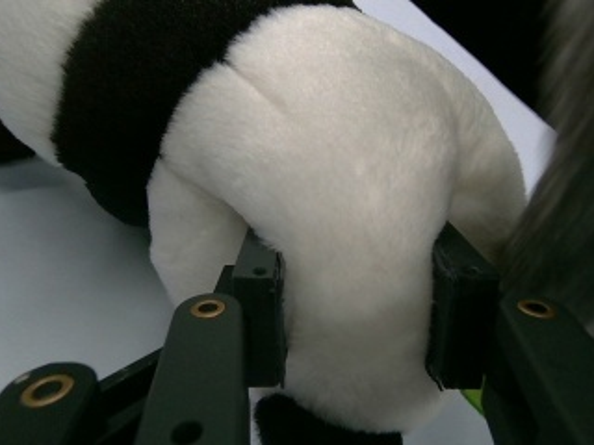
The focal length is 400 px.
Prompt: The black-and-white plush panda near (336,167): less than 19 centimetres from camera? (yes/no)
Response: yes

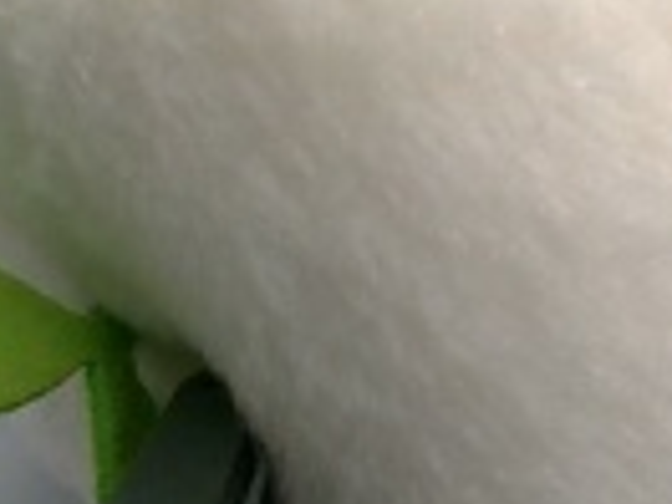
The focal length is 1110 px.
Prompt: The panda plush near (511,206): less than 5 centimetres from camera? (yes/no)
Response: no

